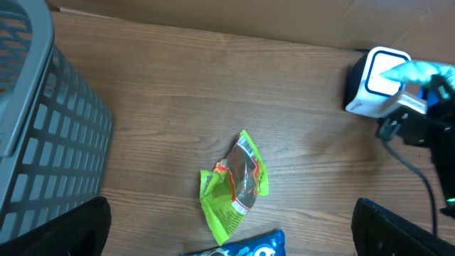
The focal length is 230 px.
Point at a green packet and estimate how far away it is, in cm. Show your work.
Position in the image: (232, 185)
Edge pixels: (205, 213), (261, 160)
Apparent size = √((261 - 205)² + (213 - 160)²) = 77 px
Real size ≈ 14.4 cm
Depth = focal length × real size / apparent size = 230 × 14.4 / 77 = 43.0 cm
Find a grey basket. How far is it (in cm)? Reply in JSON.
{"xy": [55, 117], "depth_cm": 27.4}
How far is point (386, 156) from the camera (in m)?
0.493
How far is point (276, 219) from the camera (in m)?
0.450
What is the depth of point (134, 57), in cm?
52.0
